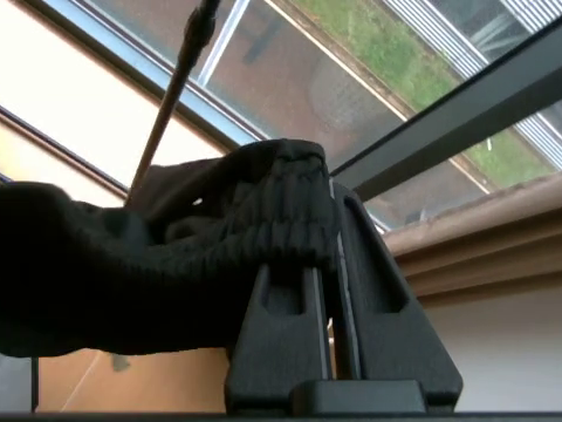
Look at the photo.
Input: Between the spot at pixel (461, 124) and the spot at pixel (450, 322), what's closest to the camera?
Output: spot at pixel (461, 124)
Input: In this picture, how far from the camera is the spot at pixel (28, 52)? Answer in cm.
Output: 115.0
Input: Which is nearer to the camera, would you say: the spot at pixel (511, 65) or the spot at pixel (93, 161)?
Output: spot at pixel (511, 65)
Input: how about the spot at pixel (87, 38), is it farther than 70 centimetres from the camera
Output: Yes
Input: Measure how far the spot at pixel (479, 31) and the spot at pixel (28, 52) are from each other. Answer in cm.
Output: 124.4
